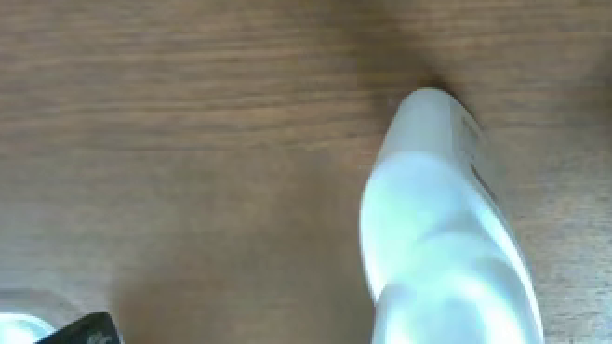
Which is nearer to the camera, would you say: the point at <71, 281> or the point at <146, 54>?
Options: the point at <146, 54> | the point at <71, 281>
the point at <146, 54>
i need the depth for the point at <196, 335>
Options: 257 millimetres | 133 millimetres
257 millimetres
what depth is the point at <6, 17> at
Options: 381 millimetres | 1000 millimetres | 618 millimetres | 236 millimetres
236 millimetres
how far apart the point at <6, 17> and the point at <146, 54>
Options: 107 millimetres | 26 millimetres | 13 millimetres | 53 millimetres
53 millimetres
Find the depth of the point at <166, 259>.
Options: 149 millimetres | 418 millimetres | 701 millimetres | 250 millimetres
250 millimetres
